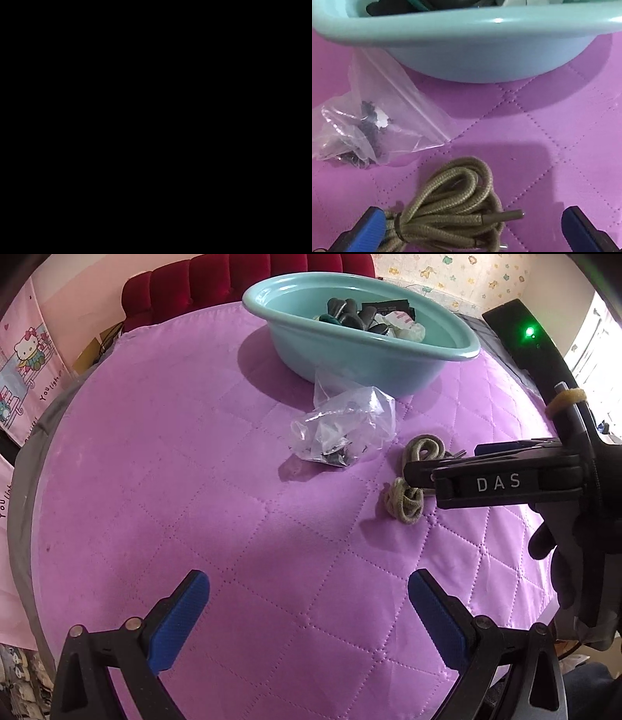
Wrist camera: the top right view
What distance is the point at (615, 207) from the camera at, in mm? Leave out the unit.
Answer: 111
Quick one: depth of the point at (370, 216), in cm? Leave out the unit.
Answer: 9.3
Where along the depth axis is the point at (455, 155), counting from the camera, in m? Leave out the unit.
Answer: 0.146
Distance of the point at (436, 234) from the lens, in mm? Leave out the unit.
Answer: 104
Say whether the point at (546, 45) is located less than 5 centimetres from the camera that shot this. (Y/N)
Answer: N.
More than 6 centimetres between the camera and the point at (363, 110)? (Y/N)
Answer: Y.
